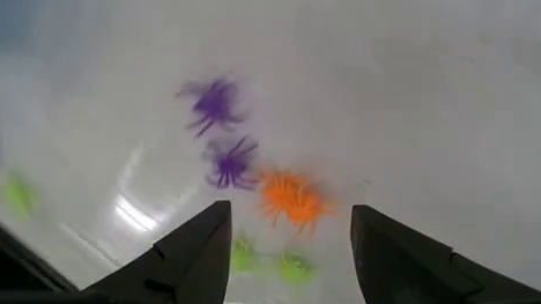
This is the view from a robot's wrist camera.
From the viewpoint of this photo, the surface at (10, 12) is 18 cm away.
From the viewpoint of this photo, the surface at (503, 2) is 11 cm away.
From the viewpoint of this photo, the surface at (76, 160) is 19 cm away.
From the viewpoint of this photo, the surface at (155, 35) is 16 cm away.
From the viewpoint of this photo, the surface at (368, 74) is 13 cm away.
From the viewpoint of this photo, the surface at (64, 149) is 20 cm away.
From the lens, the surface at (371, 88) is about 13 cm away.
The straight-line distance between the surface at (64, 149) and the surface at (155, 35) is 9 cm.
